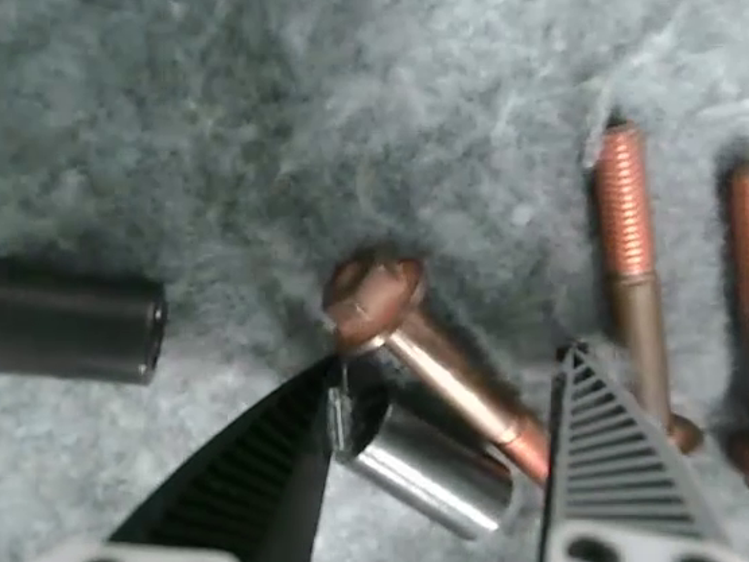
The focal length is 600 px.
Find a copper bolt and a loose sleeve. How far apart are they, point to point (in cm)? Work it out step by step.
Copper bolt: at (375, 295), depth ≈ 11.4 cm
Loose sleeve: at (54, 320), depth ≈ 10.1 cm
Offset across the image ≈ 5.3 cm
Depth offset = 11.4 − 10.1 = 1.3 cm
Straight-line distance = √(offset across the image² + depth offset²) = √(5.3² + 1.3²) = 5.5 cm
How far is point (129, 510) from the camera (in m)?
0.127
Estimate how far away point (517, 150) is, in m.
0.117
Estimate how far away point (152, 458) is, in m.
0.124
